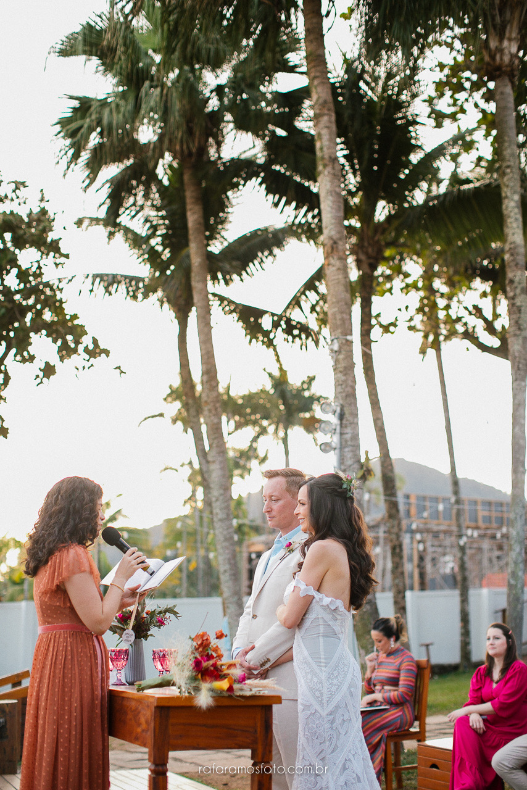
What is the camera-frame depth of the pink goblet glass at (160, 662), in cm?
331.6
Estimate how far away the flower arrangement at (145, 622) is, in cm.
355.1
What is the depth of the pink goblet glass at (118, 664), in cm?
344.7
